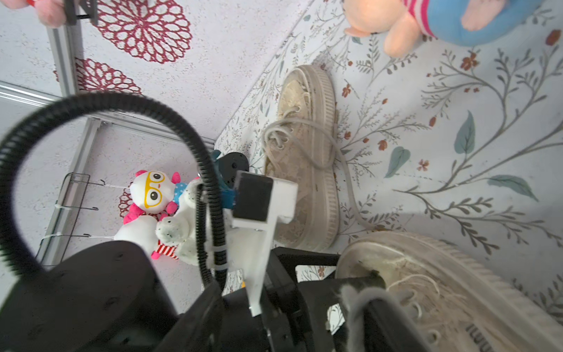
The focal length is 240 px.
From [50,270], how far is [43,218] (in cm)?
71.3

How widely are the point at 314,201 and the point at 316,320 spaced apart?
0.661 ft

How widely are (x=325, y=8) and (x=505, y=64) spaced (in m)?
0.310

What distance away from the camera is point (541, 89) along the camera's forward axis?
149 millimetres

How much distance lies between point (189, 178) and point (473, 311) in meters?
0.871

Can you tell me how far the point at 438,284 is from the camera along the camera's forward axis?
0.150 meters

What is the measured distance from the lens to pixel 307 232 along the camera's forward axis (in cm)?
26.9

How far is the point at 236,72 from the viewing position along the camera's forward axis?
0.653m

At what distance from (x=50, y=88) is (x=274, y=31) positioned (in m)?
0.654

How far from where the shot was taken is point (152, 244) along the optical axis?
27.10 inches

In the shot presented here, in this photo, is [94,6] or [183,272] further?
[183,272]

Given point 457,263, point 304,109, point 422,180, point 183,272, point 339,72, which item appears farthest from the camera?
point 183,272

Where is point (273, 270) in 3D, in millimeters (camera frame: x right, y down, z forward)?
(-6, 67, 185)

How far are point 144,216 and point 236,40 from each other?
1.694 feet

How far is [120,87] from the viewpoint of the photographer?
2.275 ft

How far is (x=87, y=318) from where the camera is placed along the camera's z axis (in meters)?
0.117

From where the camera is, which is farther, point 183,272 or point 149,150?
point 149,150

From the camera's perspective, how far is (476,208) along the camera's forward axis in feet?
0.560

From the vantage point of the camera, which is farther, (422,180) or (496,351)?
(422,180)

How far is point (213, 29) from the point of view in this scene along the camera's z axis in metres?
0.538

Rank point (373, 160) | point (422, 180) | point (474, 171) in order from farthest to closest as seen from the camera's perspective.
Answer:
point (373, 160) → point (422, 180) → point (474, 171)

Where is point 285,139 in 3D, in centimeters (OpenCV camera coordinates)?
(0.5, -4.3, 28.9)

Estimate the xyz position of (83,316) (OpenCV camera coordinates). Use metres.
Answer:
(-0.093, 0.061, 0.117)
